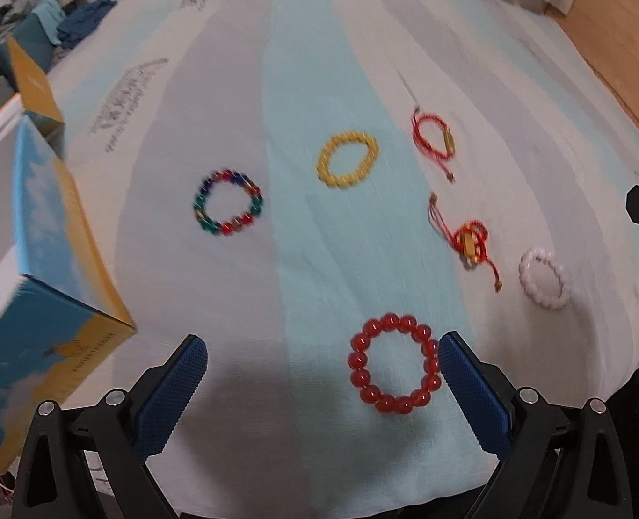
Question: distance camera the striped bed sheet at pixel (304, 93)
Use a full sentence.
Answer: The striped bed sheet at pixel (304, 93) sits 0.309 meters from the camera.

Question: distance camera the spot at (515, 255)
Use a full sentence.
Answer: The spot at (515, 255) sits 0.232 meters from the camera.

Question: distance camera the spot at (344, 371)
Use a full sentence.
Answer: The spot at (344, 371) sits 0.192 meters from the camera.

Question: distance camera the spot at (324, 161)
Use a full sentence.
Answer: The spot at (324, 161) sits 0.260 meters from the camera.

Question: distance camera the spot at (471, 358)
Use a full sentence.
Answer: The spot at (471, 358) sits 0.086 meters from the camera.

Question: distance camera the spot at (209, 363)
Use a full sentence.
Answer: The spot at (209, 363) sits 0.187 meters from the camera.

